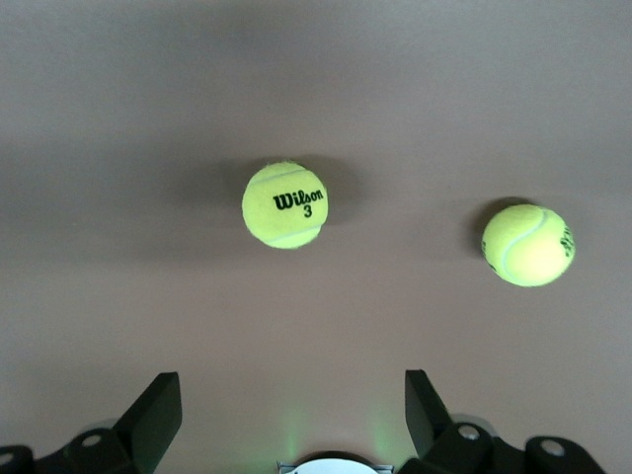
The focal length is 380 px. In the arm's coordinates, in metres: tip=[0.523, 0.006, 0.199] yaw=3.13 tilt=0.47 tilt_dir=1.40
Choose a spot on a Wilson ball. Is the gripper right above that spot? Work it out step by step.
Wilson ball: pixel (284, 204)
Going straight down, the gripper lands at: (316, 211)
Offset right in the image: about -0.023 m
Offset up in the image: about 0.009 m
Image right, in the arm's axes = (cos(yaw), sin(yaw)) = (cos(3.13), sin(3.13)) = (-1.000, 0.012)
Image up, in the arm's axes = (-sin(yaw), cos(yaw)) = (-0.012, -1.000)
Move = offset right * image right + offset up * image up = -0.023 * (-1.000, 0.012) + 0.009 * (-0.012, -1.000) = (0.023, -0.009) m
Goal = tip + move = (0.523, 0.006) + (0.023, -0.009) = (0.546, -0.003) m
Distance to move = sqrt(0.023^2 + (-0.009)^2) = 0.025 m
Lined up (within 0.02 m)? 0.025 >= 0.02, so no
